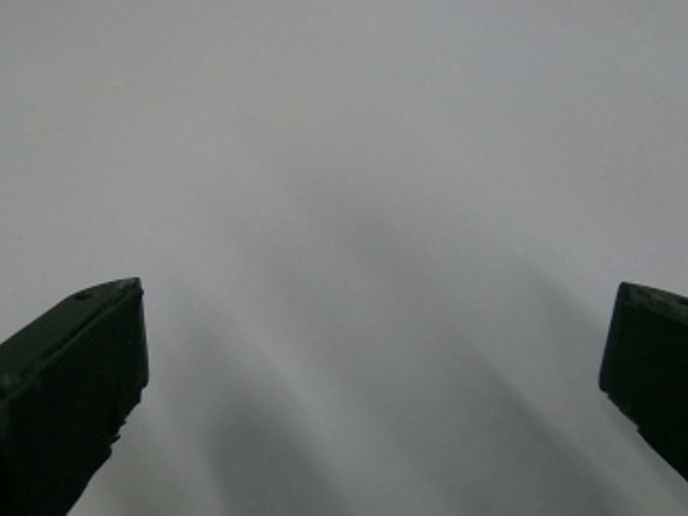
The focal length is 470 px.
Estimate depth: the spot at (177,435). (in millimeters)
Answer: 108 mm.
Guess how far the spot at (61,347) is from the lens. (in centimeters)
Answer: 6.2 cm.
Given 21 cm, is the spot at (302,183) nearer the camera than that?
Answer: Yes.
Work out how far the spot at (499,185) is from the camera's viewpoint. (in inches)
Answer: 5.7 in.
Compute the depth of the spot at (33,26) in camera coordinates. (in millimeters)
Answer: 191 mm.
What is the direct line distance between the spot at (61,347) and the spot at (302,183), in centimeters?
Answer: 9.5 cm.
